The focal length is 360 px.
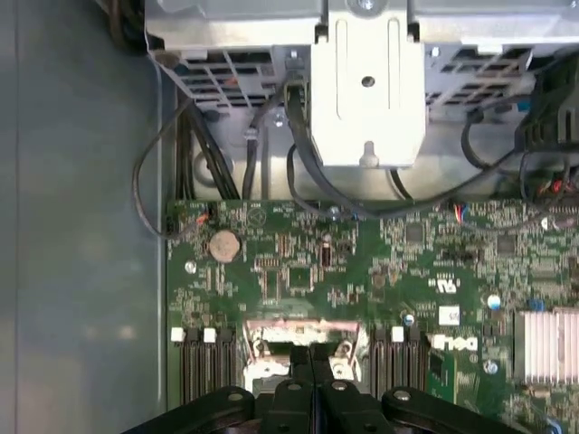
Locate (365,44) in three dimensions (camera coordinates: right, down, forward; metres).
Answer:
(0.033, -0.075, 0.151)

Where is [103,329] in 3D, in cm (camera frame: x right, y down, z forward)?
(-8.6, 5.1, 16.6)

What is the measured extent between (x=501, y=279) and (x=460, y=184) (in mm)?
68

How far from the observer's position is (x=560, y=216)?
0.226m

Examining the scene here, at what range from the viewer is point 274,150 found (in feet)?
0.815

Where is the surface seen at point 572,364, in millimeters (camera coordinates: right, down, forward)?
(174, 88, 217)

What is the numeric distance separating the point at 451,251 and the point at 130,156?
201 mm

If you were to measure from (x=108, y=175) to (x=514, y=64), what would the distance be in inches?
8.02

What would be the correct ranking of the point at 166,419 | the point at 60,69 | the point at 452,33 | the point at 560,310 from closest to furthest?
1. the point at 166,419
2. the point at 60,69
3. the point at 452,33
4. the point at 560,310

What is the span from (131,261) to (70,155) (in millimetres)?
74

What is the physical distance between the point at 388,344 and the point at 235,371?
10.0 centimetres

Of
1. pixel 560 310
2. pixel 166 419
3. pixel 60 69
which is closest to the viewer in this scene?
pixel 166 419

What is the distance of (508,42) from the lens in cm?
15.3

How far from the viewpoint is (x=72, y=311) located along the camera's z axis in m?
0.141

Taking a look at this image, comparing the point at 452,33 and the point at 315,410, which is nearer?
the point at 315,410

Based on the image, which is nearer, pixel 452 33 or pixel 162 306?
pixel 452 33

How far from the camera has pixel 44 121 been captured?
12.4cm

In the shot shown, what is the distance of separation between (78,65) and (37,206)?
63 millimetres

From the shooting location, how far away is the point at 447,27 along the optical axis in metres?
0.153

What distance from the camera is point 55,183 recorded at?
0.129 metres

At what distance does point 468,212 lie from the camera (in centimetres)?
22.9

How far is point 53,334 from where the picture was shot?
0.130 meters

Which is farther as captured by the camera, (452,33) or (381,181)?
(381,181)
